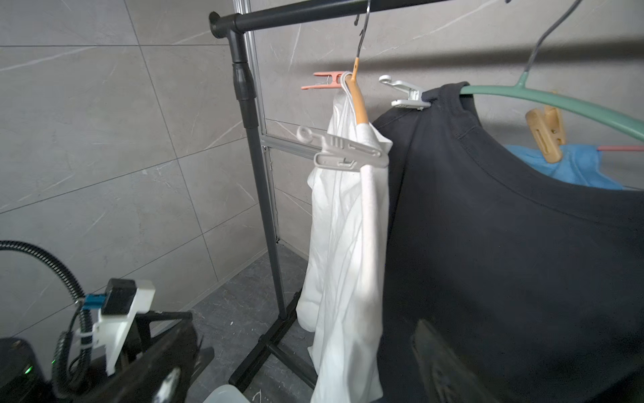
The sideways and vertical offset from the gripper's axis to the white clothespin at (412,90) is 12 cm to the right and 8 cm up.
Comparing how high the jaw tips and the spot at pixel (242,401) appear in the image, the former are higher.
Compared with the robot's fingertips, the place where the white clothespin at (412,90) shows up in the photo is higher.
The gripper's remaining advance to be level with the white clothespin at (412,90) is 23 cm.
